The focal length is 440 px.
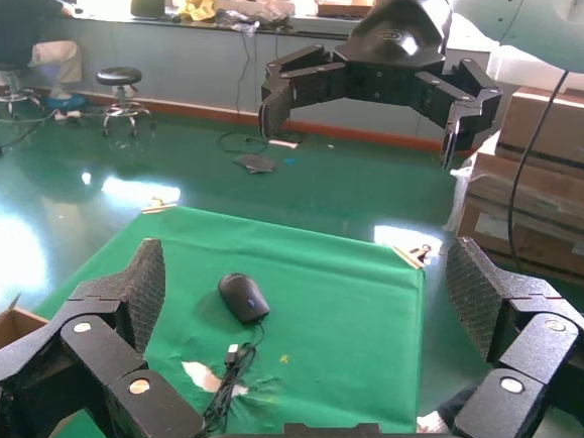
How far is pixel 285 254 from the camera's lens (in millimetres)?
841

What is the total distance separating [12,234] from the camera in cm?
216.2

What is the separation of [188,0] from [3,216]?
2.030 m

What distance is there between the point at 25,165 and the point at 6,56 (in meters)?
1.124

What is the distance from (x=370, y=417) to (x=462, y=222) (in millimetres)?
1727

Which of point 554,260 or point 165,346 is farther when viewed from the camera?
point 554,260

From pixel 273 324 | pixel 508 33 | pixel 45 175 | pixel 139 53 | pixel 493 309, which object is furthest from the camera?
pixel 139 53

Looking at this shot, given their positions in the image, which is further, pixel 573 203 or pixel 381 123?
pixel 381 123

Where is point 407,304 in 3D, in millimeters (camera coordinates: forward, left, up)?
(746, -196, -145)

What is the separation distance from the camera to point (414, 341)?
0.676 m

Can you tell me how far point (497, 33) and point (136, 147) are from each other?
2932 mm

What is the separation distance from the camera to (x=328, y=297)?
2.458 feet

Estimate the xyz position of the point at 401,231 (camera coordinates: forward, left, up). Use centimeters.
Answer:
(234.6, -58.0, -6.9)

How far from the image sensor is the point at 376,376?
615 millimetres

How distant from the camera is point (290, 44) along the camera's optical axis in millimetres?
3177

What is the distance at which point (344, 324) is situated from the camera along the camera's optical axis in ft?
2.285

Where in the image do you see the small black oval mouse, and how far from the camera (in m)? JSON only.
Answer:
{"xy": [242, 297], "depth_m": 0.696}

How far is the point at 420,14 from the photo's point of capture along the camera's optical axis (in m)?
0.372
